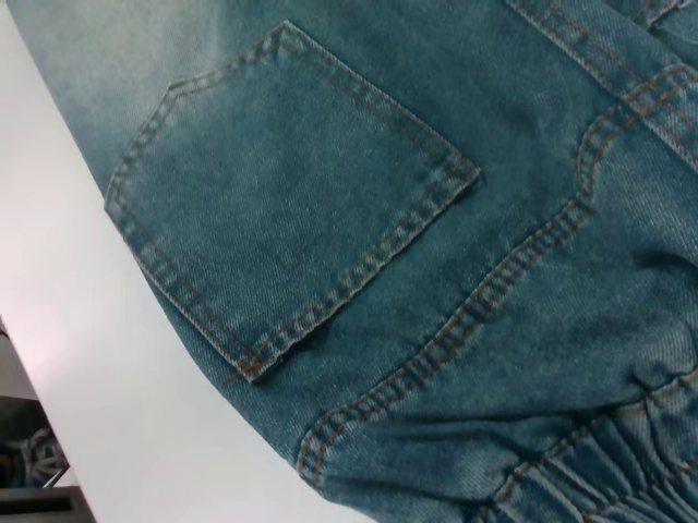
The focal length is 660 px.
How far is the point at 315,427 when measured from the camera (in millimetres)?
230

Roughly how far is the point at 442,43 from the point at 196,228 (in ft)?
0.402

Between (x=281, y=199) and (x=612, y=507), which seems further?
(x=281, y=199)

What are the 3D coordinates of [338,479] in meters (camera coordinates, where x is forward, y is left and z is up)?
(0.224, 0.006, -0.073)

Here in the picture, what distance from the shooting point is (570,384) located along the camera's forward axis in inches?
8.17

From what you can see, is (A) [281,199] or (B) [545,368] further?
(A) [281,199]

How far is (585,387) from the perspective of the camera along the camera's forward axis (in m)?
0.206

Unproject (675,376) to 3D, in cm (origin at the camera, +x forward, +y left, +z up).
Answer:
(20.1, -9.6, -3.4)

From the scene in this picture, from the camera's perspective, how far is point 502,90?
243mm

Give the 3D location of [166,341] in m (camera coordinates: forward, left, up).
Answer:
(0.269, 0.077, -0.032)

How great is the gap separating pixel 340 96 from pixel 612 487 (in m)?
0.173

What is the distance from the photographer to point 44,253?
302mm

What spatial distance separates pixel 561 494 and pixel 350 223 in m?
0.118

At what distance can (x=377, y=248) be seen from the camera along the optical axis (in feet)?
0.804

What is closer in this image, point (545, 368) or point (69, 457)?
point (545, 368)

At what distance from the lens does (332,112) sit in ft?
0.881

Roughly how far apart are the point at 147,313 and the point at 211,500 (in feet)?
0.264

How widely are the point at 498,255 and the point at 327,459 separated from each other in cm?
9.1

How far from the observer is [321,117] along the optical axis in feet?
0.884

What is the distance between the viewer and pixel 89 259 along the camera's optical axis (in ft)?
0.959

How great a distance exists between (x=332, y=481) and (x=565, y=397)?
8.2 centimetres
